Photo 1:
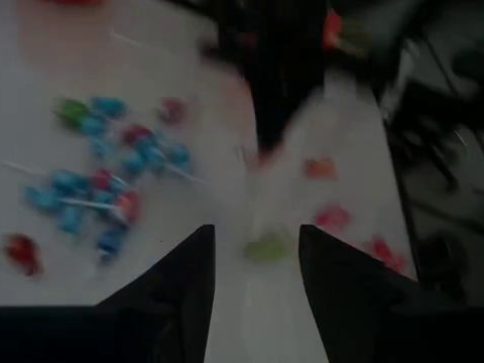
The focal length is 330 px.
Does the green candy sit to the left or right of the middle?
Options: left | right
left
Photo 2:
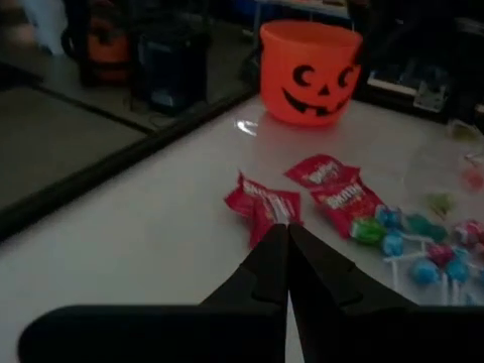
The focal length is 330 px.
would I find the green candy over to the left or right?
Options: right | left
right
